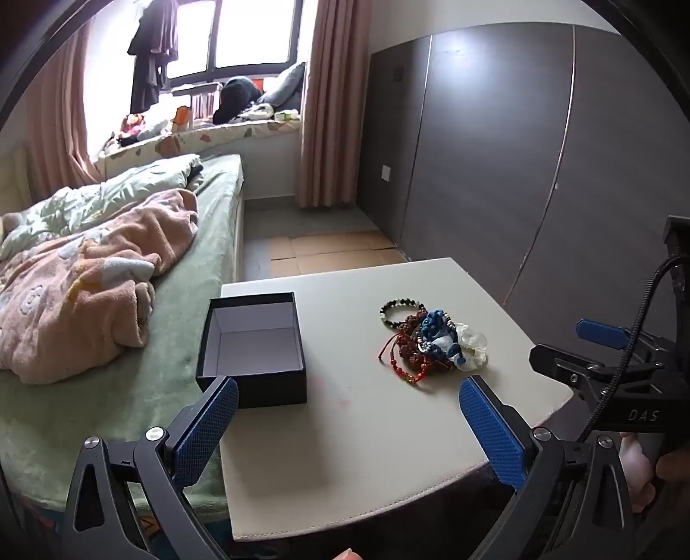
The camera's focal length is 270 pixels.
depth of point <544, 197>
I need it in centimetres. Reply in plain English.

Seen from the camera, point <544, 197> lies at a depth of 54.9 centimetres.

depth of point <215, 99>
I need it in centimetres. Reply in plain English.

Seen from the camera, point <215, 99> lies at a depth of 164.9 centimetres.

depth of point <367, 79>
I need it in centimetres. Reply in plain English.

Seen from the camera, point <367, 79> lies at a depth of 130.6 centimetres.

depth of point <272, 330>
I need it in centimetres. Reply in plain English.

Seen from the camera, point <272, 330> lies at a depth of 33.3 centimetres.

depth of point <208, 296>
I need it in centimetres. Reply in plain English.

Seen from the camera, point <208, 296> lies at a depth of 37.9 centimetres.

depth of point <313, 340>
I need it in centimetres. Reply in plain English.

Seen from the camera, point <313, 340> lies at a depth of 33.3 centimetres.

